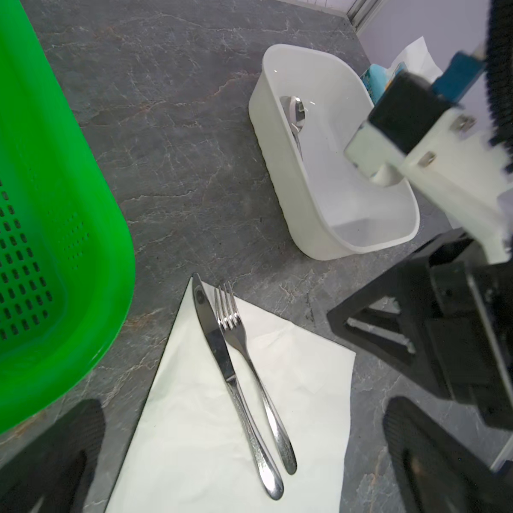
what's the forward distance to the fork from the fingertips along the tool axis
Use mm.
Answer:
158
In gripper-forward terms, how far away is the napkin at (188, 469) from the tips (mm)?
Answer:
67
how far away is the knife from the camera in this shot
Use mm.
Answer:
244
Say the move that gets the fingers lined up with the knife. Use mm.
Answer:
right: 28, down: 176
Which way, and how far, should the hand shift sideways to be centered on the napkin (mm)?
Answer:
left: 36
How far up or down in the gripper frame must the TCP shift to be aligned with the napkin (mm)?
Answer:
down: 151
